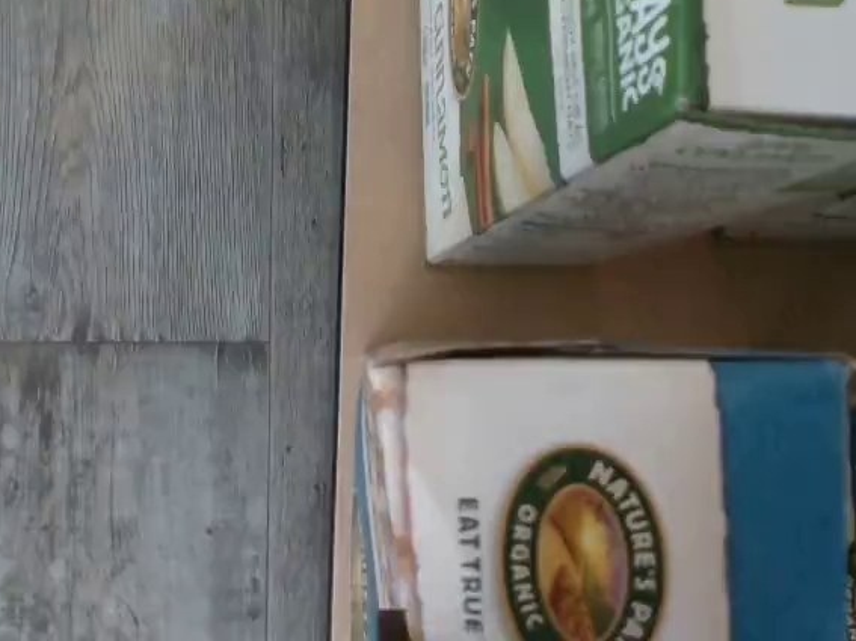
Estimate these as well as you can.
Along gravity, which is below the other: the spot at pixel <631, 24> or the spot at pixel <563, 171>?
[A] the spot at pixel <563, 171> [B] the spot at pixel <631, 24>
[A]
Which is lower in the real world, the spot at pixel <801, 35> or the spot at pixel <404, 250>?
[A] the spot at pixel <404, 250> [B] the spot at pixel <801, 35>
[A]
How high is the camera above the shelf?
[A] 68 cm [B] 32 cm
[B]
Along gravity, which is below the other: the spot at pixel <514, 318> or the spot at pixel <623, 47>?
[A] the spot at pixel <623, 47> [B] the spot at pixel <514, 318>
[B]
